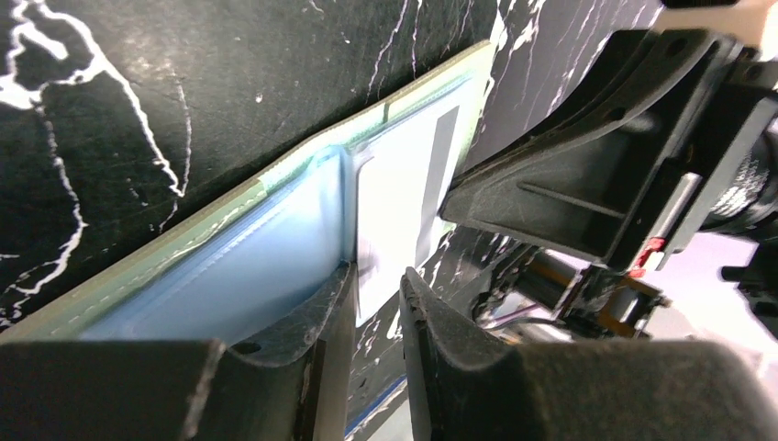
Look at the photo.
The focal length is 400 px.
the card holder at (261, 268) lateral displacement relative to the gripper (meters):
left by 0.03
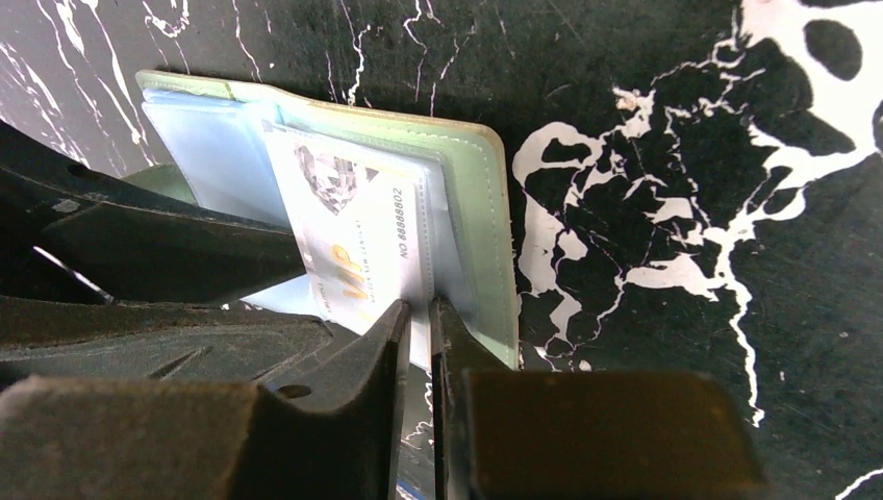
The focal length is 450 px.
the pale printed plastic card lateral displacement relative to the gripper (meters):
left by 0.02
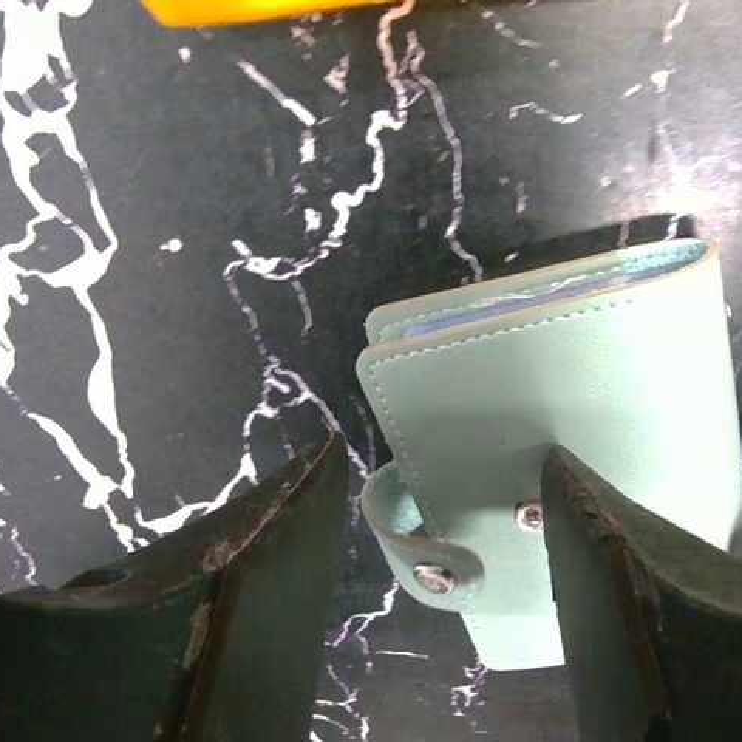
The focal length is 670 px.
the card holder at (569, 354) lateral displacement relative to the gripper (meters):
right by 0.03
